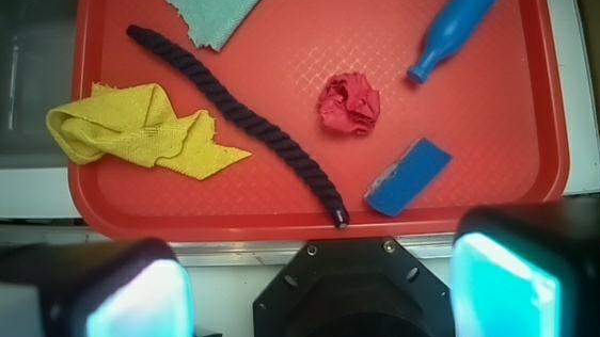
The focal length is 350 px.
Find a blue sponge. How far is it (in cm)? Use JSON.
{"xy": [408, 175], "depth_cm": 26.5}
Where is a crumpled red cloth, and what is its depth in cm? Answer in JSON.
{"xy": [349, 102], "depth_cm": 25.6}
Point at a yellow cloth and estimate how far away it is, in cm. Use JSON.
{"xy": [133, 130], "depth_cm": 26.3}
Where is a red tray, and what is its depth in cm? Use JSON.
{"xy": [512, 17], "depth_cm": 30.2}
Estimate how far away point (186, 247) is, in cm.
27.5
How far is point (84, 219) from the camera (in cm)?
27.1
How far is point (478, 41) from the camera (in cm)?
30.0
